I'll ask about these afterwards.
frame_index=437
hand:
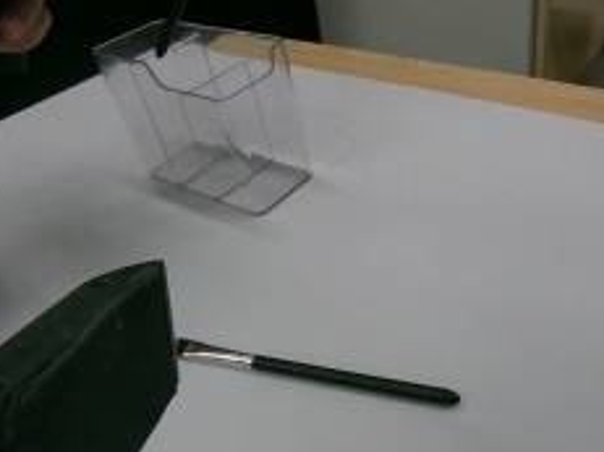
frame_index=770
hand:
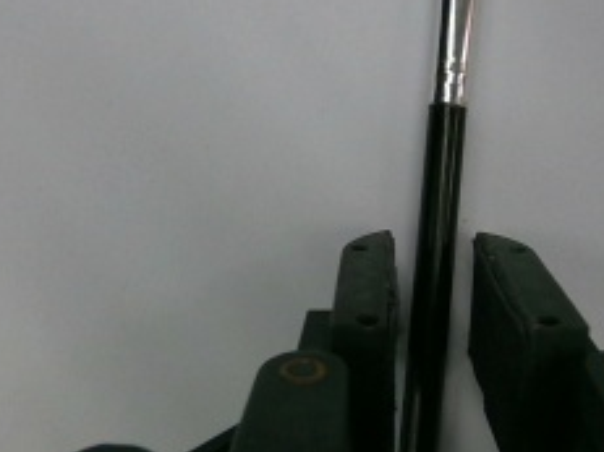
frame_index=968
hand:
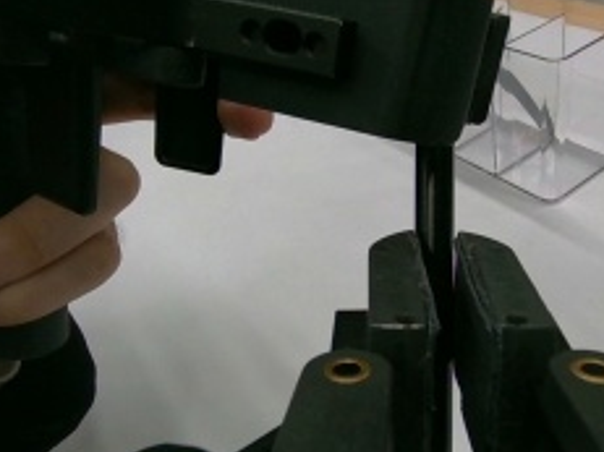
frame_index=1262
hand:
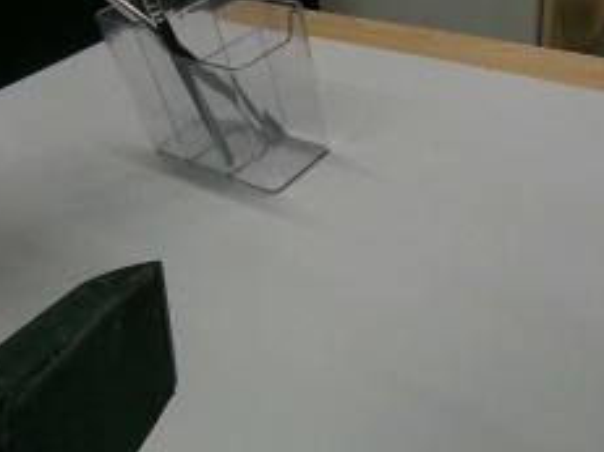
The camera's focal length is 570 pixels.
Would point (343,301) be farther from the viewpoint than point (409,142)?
no
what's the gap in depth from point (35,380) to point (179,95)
30.0 centimetres
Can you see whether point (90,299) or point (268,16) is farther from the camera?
point (268,16)
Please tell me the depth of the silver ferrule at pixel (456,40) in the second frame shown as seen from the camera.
10.9 centimetres
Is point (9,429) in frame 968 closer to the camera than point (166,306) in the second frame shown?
no
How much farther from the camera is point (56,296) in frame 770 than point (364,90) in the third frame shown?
3.5 centimetres
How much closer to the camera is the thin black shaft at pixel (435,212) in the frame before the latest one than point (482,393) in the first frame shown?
15.6 centimetres
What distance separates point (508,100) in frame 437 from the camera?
48.6 centimetres
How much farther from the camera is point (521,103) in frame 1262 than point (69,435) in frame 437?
32.8 centimetres
